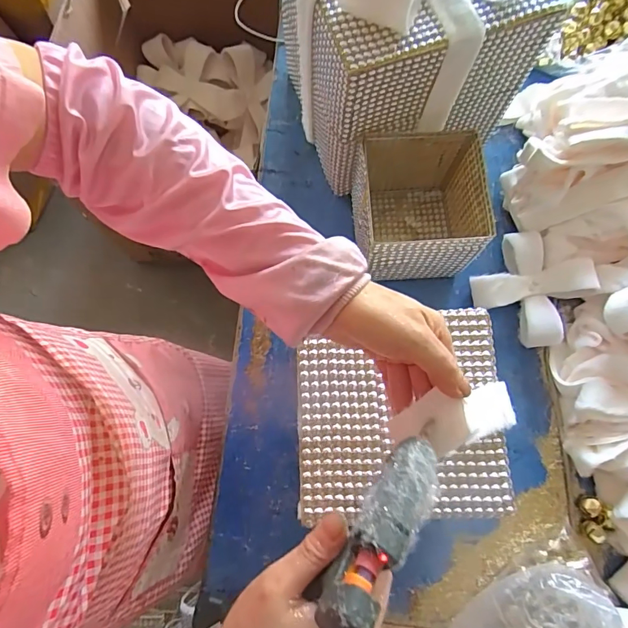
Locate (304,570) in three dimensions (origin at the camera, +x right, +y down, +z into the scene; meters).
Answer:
(-0.006, 0.145, 0.247)

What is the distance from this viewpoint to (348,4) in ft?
1.61

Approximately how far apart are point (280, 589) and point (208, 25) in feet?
5.13

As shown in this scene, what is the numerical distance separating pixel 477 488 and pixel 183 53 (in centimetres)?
153.9

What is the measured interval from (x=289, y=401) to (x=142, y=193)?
0.42 m

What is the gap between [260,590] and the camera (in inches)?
9.74

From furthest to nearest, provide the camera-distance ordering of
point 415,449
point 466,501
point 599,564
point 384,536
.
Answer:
point 599,564 → point 466,501 → point 415,449 → point 384,536

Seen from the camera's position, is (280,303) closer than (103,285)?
Yes

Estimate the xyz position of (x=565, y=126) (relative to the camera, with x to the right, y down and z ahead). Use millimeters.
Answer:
(375, -279, 652)

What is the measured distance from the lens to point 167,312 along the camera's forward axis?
144.9cm

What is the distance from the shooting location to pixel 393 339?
0.27 metres

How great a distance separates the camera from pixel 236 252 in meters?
0.30

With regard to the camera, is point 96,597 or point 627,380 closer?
point 96,597

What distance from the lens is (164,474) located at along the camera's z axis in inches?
18.56

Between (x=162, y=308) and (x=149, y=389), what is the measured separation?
3.247ft

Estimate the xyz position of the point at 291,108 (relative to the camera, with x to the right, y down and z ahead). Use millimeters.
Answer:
(-40, -362, 769)

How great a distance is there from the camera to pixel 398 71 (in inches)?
19.98

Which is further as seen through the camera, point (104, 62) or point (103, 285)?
point (103, 285)

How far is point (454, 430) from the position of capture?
0.30 m

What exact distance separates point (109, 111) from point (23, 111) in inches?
2.03

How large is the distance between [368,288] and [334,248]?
34 mm

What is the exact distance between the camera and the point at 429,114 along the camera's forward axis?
61.0 cm

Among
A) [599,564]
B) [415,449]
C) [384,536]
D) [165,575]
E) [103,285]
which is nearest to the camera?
[384,536]
